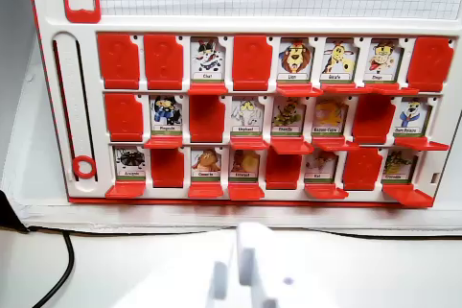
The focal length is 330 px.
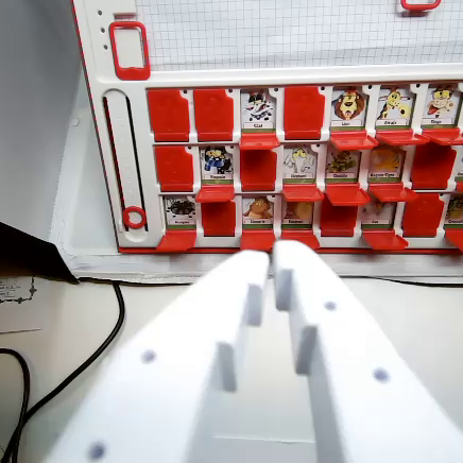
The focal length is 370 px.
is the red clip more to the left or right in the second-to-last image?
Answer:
right
